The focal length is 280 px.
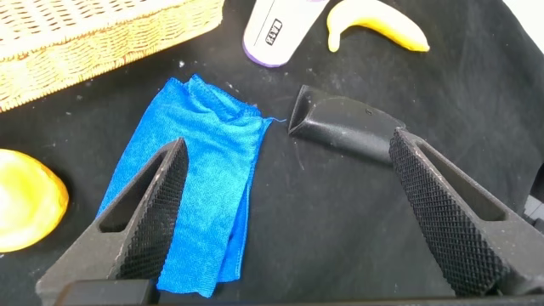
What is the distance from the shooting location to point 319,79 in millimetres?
356

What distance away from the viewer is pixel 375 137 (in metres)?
0.32

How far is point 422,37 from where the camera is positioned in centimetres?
42.1

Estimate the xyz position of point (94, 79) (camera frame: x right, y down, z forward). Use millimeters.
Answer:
(-165, -70, 261)

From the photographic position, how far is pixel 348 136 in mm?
307

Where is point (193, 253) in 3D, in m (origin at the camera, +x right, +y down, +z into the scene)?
(-0.060, 0.083, 0.223)

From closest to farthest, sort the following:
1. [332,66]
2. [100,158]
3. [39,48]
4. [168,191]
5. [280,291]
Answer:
[168,191]
[39,48]
[100,158]
[280,291]
[332,66]

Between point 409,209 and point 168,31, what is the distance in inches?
13.73

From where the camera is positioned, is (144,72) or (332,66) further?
(332,66)

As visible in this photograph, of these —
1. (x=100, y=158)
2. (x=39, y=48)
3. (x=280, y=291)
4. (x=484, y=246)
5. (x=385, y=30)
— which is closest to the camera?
(x=484, y=246)

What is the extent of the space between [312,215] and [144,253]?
0.777ft

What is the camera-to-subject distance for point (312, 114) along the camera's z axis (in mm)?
295

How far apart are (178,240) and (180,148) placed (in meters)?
0.14

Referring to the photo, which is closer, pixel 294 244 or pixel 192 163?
pixel 192 163

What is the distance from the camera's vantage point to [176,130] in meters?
0.25

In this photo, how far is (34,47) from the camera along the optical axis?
0.19m

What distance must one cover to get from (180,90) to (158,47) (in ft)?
0.21

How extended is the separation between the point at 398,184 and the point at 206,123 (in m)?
0.26

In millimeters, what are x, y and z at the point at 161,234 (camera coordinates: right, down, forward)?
(-36, 28, 94)

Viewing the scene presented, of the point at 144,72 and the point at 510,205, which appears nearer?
the point at 144,72

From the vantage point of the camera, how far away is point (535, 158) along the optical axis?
477mm

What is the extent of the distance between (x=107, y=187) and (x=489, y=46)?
2.250 ft

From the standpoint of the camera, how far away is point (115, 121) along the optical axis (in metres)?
0.26
